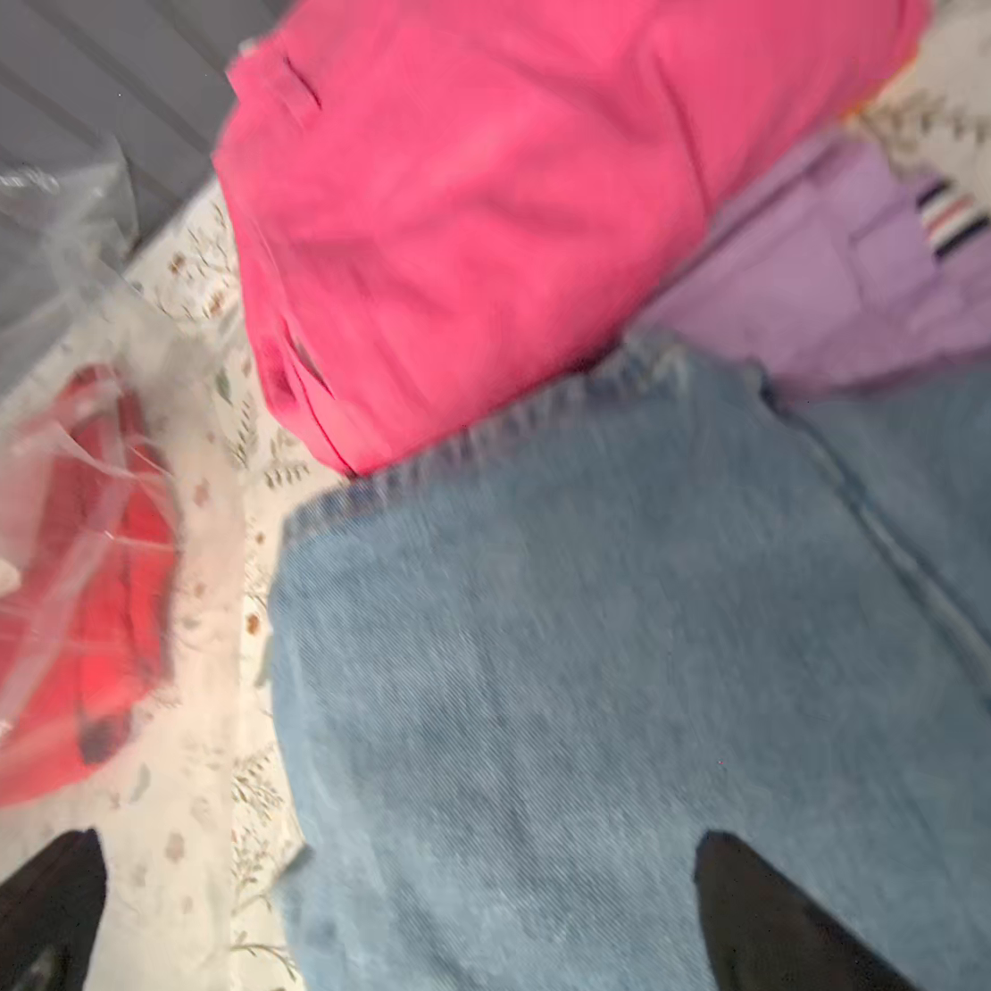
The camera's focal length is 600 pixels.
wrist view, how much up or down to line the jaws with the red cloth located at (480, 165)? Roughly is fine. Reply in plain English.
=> Jog 4 in up.
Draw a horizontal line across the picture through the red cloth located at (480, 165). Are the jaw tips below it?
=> Yes.
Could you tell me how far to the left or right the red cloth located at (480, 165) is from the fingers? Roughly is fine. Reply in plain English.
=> I'd say 1 in right.
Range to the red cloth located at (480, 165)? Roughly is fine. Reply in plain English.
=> Around 9 in.
